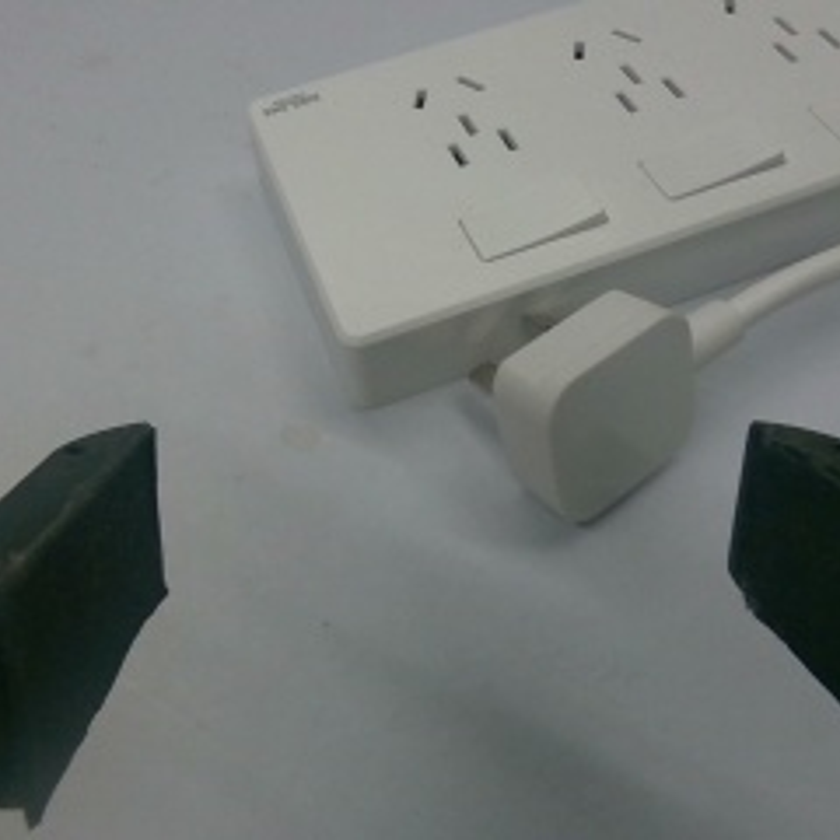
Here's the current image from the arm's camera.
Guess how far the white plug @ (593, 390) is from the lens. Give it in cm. Depth: 13.5 centimeters.
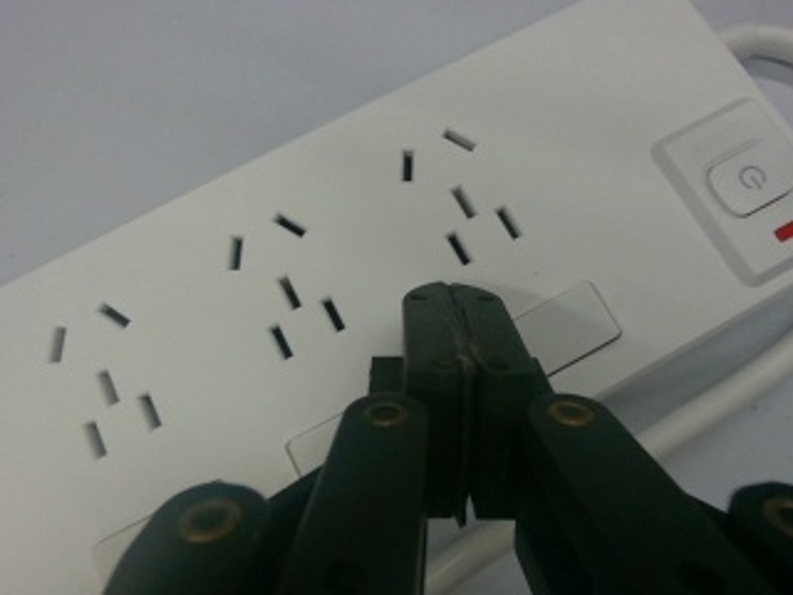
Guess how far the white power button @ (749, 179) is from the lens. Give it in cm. Depth: 11.9 centimeters.
